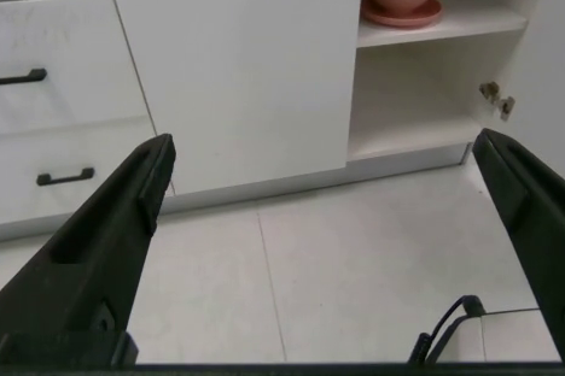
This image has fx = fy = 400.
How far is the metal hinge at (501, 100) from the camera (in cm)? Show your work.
Real span ≈ 8.7 cm
Edge pixels: (488, 83), (511, 113)
Span in pixels = √((511 − 488)² + (113 − 83)²) = 38 px
Distance from the camera = focal length × real span / span in pixels = 400 × 8.7 / 38 = 91.6 cm
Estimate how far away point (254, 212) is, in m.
0.93
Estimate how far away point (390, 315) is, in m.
0.75
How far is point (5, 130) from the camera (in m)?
0.67
